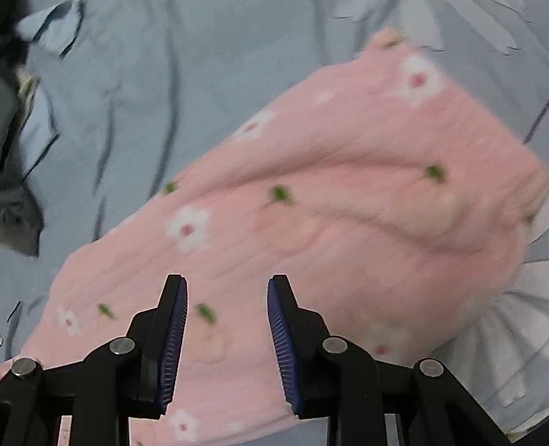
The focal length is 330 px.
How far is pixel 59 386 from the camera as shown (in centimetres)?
6.0

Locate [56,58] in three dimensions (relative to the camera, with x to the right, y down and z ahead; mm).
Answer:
(-253, -194, 289)

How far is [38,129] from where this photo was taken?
1.005 feet

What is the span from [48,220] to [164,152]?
18.9 cm

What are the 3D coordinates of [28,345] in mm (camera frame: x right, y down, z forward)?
(-349, 192, 356)

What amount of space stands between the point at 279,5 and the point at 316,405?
25.4 cm

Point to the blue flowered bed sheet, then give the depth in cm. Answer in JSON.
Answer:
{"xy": [215, 10], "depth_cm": 22.8}

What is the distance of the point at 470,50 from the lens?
18.0 cm

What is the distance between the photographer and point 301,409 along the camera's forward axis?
0.07 meters

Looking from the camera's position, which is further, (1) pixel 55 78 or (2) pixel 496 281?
(1) pixel 55 78

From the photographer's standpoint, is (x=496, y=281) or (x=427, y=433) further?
(x=496, y=281)

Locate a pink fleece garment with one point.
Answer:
(333, 197)

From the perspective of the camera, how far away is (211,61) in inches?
9.66

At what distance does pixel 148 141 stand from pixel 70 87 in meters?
0.13

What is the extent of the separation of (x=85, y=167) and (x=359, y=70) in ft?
0.92

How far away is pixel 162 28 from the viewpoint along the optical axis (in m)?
0.25

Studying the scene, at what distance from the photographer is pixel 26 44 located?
0.995ft

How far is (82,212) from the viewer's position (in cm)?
30.4

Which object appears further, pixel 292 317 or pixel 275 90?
pixel 275 90
